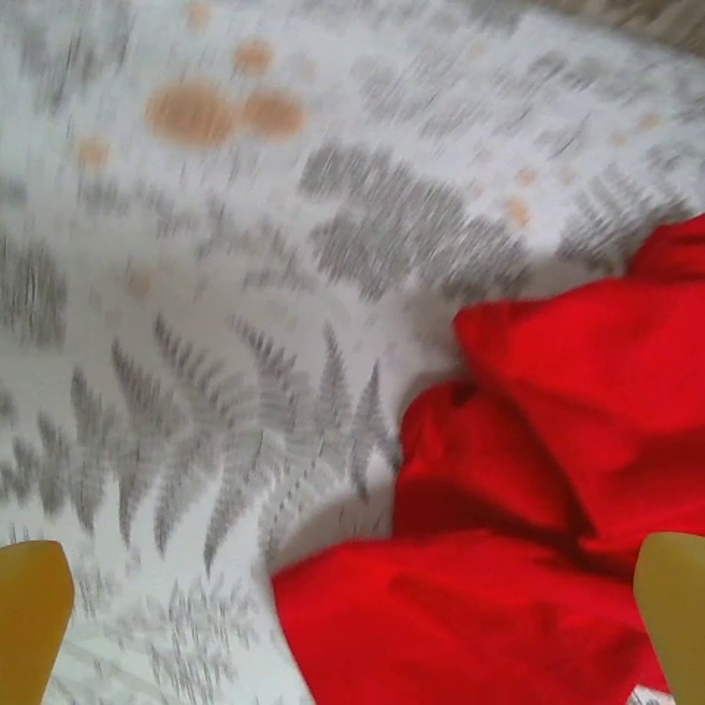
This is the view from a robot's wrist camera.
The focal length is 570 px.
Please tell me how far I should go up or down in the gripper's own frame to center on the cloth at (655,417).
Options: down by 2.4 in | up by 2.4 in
down by 2.4 in
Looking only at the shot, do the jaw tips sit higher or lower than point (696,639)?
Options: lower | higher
higher
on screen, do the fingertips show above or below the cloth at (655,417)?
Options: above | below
below
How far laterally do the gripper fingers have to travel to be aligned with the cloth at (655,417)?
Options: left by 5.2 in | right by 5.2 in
right by 5.2 in
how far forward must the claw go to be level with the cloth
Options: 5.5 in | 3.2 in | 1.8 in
5.5 in
